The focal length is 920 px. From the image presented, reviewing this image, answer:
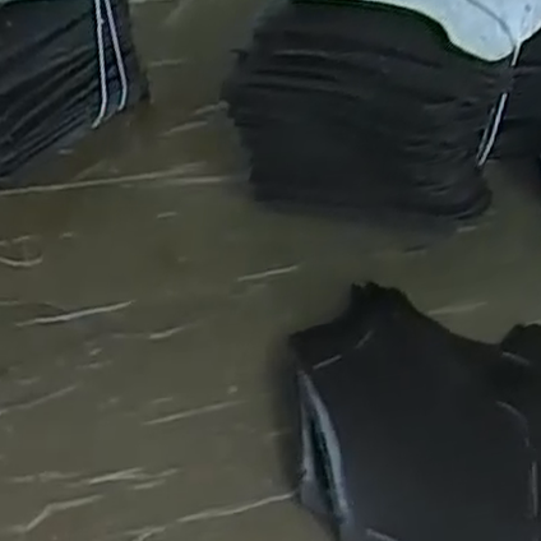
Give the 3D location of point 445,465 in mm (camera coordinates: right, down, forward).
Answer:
(65, 73, 342)

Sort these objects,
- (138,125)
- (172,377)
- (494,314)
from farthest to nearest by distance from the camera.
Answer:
(138,125) → (494,314) → (172,377)

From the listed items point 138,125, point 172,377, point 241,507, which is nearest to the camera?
point 241,507

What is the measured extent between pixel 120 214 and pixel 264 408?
0.437 feet

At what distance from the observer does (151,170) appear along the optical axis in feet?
1.539

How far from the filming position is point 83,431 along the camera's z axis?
14.17 inches

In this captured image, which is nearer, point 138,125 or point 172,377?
point 172,377

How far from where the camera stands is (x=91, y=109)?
47.4 centimetres

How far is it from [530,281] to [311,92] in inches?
5.28

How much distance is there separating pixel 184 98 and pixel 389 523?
27.7 centimetres

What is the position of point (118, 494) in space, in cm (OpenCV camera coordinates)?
(-5.8, 8.5, 34.1)

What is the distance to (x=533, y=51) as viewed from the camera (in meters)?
0.436

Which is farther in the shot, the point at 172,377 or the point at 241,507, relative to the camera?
the point at 172,377

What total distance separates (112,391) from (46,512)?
0.061 m

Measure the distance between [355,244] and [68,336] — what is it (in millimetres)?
145

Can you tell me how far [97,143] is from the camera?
0.485m

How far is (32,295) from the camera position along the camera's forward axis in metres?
0.407

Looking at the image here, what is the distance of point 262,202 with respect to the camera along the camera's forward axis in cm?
45.6

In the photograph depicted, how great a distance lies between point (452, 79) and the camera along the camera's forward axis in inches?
15.76

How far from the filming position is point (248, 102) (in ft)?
1.405

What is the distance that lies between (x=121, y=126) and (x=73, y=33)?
79 millimetres

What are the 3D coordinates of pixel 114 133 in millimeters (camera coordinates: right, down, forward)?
(-84, -74, 495)

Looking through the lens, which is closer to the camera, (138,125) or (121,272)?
(121,272)
